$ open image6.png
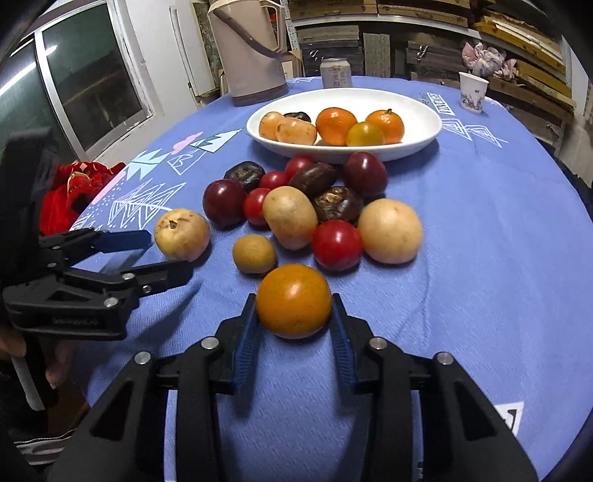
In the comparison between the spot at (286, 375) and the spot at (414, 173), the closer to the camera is the spot at (286, 375).
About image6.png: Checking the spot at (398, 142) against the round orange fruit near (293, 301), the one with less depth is the round orange fruit near (293, 301).
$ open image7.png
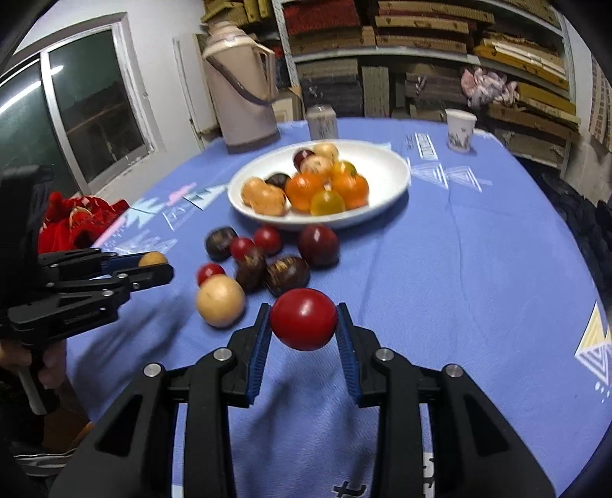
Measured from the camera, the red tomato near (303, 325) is 10.0 centimeters away.
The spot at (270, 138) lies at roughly 57.7 centimeters from the camera.
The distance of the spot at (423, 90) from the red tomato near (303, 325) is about 148.0 centimeters.
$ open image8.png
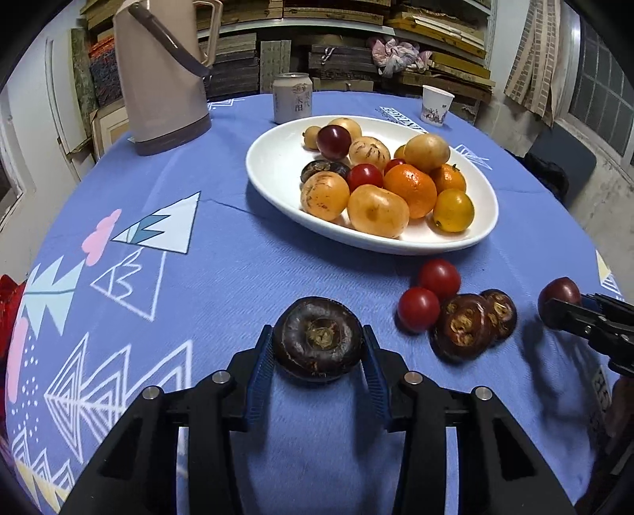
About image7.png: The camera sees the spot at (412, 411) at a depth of 4.9 centimeters.
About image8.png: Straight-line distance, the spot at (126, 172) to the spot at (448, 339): 46.5 centimeters.
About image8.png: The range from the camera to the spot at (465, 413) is 6.1 centimeters.
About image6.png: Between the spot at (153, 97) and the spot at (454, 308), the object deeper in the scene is the spot at (153, 97).
